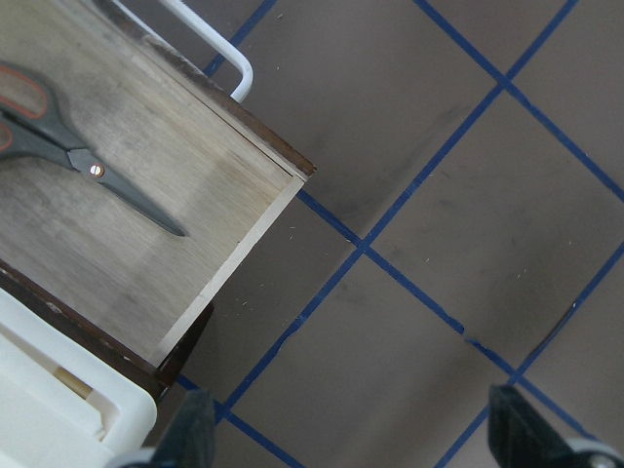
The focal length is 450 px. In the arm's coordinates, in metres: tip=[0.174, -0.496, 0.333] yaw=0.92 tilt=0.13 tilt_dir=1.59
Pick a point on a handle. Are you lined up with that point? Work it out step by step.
Handle: pixel (26, 97)
Going straight down, the gripper lands at: (296, 282)
Offset right in the image: about -0.208 m
Offset up in the image: about 0.163 m
Image right, in the arm's axes = (cos(yaw), sin(yaw)) = (cos(0.92), sin(0.92)) = (0.606, 0.796)
Image up, in the arm's axes = (-sin(yaw), cos(yaw)) = (-0.796, 0.606)
Move = offset right * image right + offset up * image up = -0.208 * (0.606, 0.796) + 0.163 * (-0.796, 0.606) = (-0.256, -0.067) m
Goal = tip + move = (0.174, -0.496) + (-0.256, -0.067) = (-0.082, -0.563) m
Length of the move = sqrt((-0.256)^2 + (-0.067)^2) = 0.265 m
Lined up (within 0.02 m)? 0.265 >= 0.02, so no
